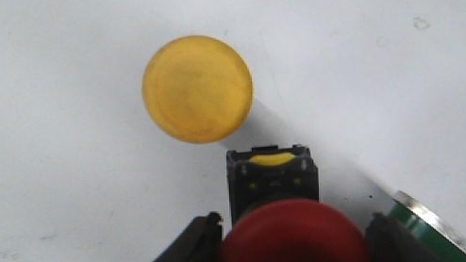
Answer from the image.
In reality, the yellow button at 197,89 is 4 cm wide.
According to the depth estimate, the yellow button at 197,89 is 16 cm from the camera.
